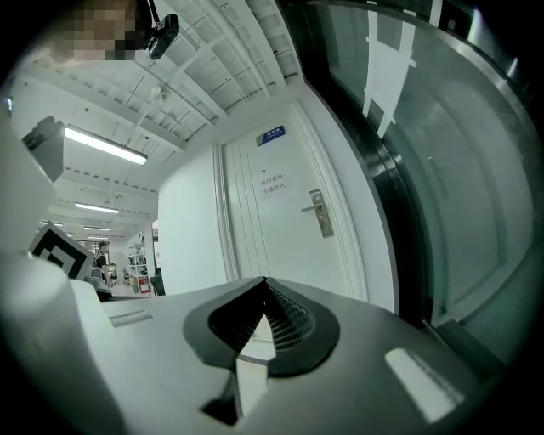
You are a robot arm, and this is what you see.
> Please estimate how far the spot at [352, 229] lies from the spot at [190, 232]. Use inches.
61.2
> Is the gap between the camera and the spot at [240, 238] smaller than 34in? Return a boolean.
False
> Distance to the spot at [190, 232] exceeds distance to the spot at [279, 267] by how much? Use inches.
16.2
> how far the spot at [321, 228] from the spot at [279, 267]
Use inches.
16.5
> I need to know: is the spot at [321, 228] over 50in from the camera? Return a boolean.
False
